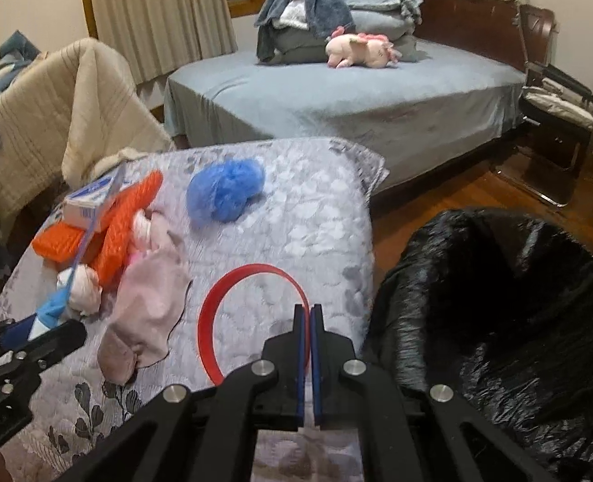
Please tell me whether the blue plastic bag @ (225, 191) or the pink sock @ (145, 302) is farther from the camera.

blue plastic bag

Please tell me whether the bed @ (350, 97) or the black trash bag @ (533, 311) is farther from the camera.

bed

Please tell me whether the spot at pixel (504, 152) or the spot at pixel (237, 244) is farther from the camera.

spot at pixel (504, 152)

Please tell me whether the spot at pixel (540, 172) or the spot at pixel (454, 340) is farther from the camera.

spot at pixel (540, 172)

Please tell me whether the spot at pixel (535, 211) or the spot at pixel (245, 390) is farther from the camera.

spot at pixel (535, 211)

